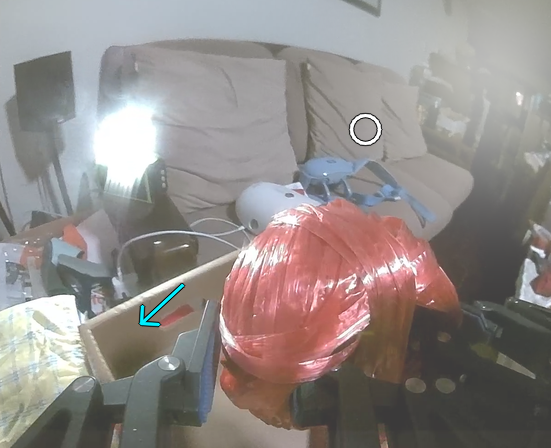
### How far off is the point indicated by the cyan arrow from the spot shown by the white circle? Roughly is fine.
128 cm.

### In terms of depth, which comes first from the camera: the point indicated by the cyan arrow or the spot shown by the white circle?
The point indicated by the cyan arrow.

